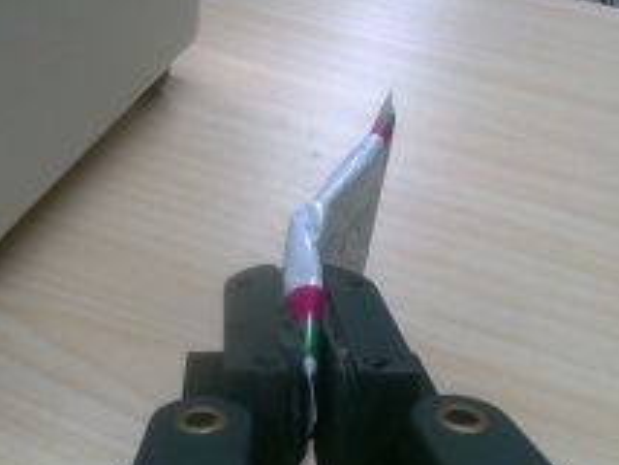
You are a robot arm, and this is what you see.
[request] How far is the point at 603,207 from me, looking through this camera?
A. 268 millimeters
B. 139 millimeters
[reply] A. 268 millimeters
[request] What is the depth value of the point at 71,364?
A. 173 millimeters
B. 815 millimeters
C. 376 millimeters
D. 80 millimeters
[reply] A. 173 millimeters
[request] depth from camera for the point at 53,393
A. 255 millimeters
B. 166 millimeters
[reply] B. 166 millimeters
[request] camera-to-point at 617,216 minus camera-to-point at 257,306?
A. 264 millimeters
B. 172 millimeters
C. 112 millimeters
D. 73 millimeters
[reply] B. 172 millimeters
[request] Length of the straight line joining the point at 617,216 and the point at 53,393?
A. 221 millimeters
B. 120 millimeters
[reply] A. 221 millimeters
